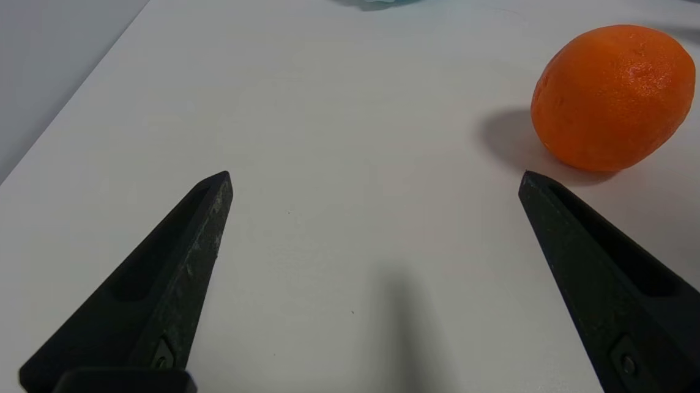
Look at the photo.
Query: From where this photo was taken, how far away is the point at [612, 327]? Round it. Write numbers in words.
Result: eight centimetres
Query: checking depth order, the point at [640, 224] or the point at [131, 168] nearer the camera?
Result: the point at [640, 224]
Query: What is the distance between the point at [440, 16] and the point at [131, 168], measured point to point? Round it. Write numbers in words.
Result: thirty-two centimetres
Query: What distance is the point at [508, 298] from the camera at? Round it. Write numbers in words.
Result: eighteen centimetres
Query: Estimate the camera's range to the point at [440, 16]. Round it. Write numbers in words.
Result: thirty-nine centimetres
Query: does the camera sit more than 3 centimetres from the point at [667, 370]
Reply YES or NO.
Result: YES
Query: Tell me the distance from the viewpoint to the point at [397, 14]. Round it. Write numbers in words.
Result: forty-one centimetres
